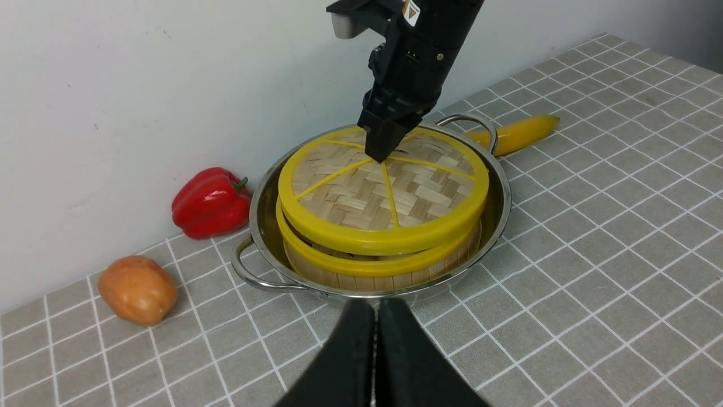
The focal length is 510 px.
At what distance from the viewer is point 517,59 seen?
823 millimetres

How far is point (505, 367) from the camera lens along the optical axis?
0.459 meters

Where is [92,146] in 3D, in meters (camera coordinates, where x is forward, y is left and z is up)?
(0.529, 0.280, 0.066)

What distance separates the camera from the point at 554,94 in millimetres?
787

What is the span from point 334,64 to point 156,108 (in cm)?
21.9

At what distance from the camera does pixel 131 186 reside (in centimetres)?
57.6

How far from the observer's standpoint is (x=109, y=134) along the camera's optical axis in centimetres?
53.2

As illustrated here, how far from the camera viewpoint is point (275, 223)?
54.8 cm

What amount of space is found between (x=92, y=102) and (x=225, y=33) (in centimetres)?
14.9

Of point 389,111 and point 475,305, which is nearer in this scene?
point 389,111

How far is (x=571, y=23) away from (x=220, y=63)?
59.7 cm

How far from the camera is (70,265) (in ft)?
1.933

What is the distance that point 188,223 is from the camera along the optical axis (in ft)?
1.941

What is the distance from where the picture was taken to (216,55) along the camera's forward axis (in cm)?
54.8

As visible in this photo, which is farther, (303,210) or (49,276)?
(49,276)

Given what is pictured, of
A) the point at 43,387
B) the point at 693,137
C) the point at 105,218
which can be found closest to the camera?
the point at 43,387

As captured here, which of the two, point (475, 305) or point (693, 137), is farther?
point (693, 137)

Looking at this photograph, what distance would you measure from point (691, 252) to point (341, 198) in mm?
369

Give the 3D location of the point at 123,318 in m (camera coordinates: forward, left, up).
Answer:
(0.516, 0.241, -0.109)

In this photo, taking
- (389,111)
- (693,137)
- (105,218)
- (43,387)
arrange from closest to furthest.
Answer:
(389,111) → (43,387) → (105,218) → (693,137)

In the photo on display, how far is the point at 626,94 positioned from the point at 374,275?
55.0 cm

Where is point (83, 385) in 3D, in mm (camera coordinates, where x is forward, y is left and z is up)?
(490, 268, -168)

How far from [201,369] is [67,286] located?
21.7 cm
